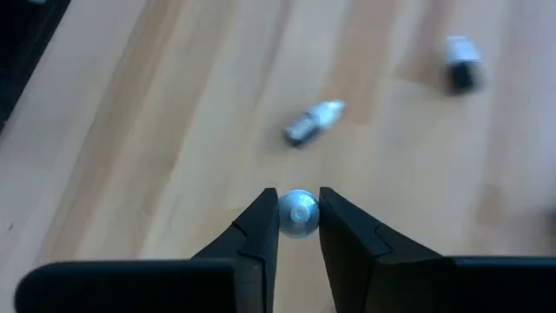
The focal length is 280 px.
### Looking at the picture, what's the actual width of the small bottle at column 321, row 116?
A. 18 mm B. 37 mm
A

### How far into the scene is the small bottle at column 321, row 116, counting from the camera?
A. 206 mm B. 325 mm
A

